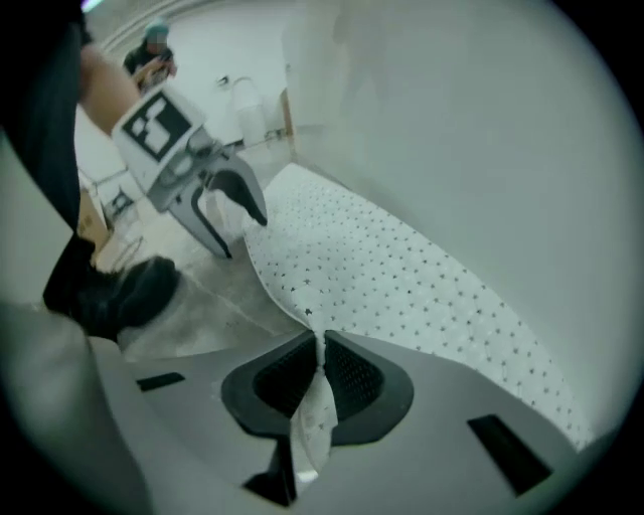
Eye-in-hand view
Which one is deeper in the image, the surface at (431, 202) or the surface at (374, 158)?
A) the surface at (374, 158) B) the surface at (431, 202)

A

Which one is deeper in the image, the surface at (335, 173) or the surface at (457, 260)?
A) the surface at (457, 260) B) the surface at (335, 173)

B

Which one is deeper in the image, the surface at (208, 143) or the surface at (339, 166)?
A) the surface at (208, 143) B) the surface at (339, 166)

B

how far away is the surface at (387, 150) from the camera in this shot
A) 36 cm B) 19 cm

B

